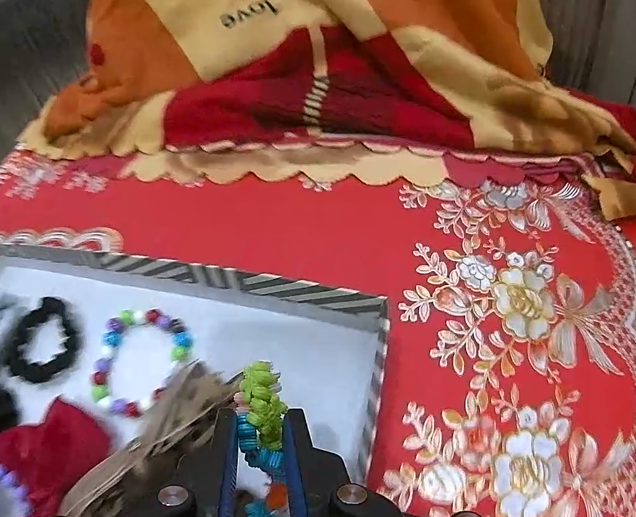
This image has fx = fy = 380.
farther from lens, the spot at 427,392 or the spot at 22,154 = The spot at 22,154.
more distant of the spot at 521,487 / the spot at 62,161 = The spot at 62,161.
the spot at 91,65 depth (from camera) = 35.5 centimeters.
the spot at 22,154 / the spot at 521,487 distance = 59.3 centimeters.
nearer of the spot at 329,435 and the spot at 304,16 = The spot at 329,435.
